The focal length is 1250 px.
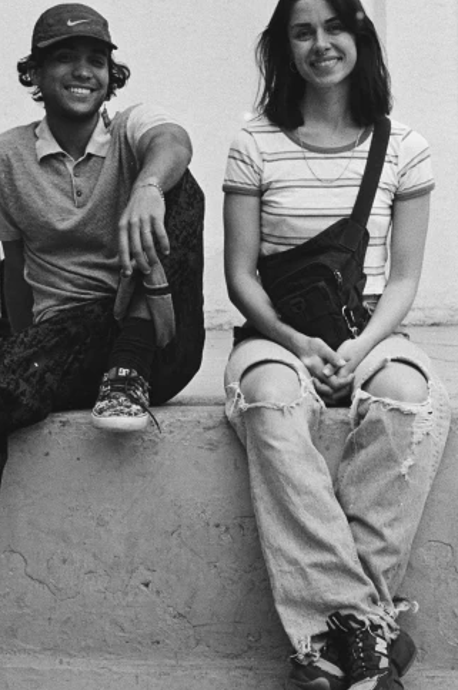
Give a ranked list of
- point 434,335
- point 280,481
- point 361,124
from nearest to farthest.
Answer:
1. point 280,481
2. point 361,124
3. point 434,335

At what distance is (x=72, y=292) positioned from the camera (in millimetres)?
2879

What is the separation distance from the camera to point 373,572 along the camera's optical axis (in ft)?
8.35

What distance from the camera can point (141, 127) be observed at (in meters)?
2.87

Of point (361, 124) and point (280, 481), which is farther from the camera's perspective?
point (361, 124)

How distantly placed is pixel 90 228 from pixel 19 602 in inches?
33.5

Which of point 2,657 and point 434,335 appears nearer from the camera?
point 2,657

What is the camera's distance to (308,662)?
2.42 m

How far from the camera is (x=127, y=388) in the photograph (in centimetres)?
265

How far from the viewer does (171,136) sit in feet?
9.27

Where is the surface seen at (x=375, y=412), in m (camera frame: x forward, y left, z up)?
(2.58, -0.30, -0.14)

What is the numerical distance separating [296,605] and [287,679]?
0.28 m

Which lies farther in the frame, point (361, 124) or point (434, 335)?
point (434, 335)

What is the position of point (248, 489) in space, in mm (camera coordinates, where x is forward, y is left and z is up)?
(2707, -42, -310)

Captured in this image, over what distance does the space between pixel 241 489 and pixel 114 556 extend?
313 millimetres

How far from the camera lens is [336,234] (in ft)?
9.19

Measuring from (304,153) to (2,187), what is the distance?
714mm

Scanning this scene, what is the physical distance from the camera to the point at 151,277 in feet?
8.78

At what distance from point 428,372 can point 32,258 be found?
973 millimetres

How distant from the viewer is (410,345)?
2.79 m

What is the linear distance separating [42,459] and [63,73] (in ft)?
2.95

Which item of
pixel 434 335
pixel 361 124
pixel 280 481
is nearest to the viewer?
pixel 280 481

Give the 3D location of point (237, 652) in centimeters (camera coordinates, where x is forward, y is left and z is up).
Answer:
(274, -2, -66)
